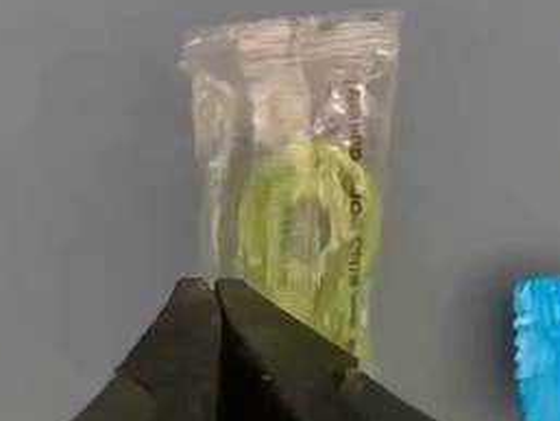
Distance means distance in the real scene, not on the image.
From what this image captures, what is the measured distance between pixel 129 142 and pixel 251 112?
2.2 centimetres

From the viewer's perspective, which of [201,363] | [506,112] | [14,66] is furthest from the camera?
[506,112]

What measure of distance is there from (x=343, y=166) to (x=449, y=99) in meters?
0.027

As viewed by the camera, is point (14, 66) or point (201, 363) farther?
point (14, 66)

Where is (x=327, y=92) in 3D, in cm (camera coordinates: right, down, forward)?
(0.8, -2.0, 12.4)

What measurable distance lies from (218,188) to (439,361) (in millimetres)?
55

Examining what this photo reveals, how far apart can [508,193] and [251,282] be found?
5.3 cm

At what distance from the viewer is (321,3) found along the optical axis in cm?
12.6

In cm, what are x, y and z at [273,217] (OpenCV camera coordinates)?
(-0.2, 0.1, 12.0)

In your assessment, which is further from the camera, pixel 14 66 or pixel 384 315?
pixel 384 315

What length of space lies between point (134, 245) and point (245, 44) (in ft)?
0.132

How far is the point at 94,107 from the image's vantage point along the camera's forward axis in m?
0.118

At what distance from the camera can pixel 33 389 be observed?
12.3 cm

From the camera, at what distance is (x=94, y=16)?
0.116m

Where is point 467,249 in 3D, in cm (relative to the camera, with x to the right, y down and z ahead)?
(3.4, 0.7, 14.1)

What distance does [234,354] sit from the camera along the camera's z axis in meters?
0.083

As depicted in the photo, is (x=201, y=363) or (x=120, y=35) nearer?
(x=201, y=363)

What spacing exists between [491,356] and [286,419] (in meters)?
0.088

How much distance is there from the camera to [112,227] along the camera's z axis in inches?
4.82

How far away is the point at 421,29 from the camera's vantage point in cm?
13.2

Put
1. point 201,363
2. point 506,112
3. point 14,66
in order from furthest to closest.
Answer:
point 506,112, point 14,66, point 201,363

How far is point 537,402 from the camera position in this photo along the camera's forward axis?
0.138m

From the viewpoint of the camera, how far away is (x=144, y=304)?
0.126 m
